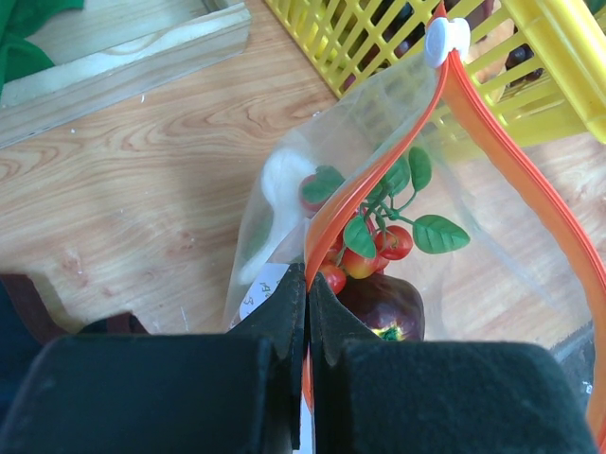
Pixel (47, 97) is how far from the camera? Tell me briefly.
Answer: About 26.6 centimeters.
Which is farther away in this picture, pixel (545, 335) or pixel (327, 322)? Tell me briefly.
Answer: Pixel (545, 335) lies farther out.
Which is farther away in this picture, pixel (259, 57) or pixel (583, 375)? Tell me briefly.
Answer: Probably pixel (583, 375).
